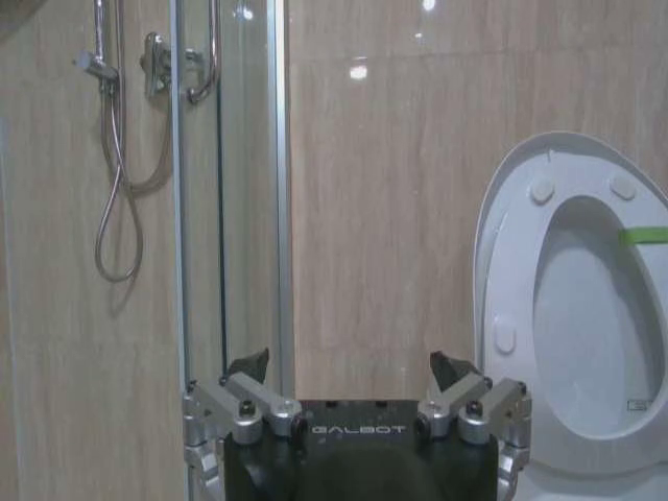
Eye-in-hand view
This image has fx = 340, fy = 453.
I'd like the distance from the camera to the point at (128,272).

Roughly 38 inches from the viewpoint.

Estimate the camera's range to the point at (288,106).

36 inches.

distance from camera to the point at (530,261)?

Its depth is about 23 inches.

Give the depth of the point at (271,248) relative to the camera.

Somewhere near 33 inches.

how far is it the point at (530,261) to the point at (356,310)

Straight line: 17 inches.

Please identify which of the point at (357,365) and the point at (224,251) is nearest the camera.

The point at (224,251), it seems.

Report the depth value at the point at (356,310).

Roughly 35 inches from the viewpoint.

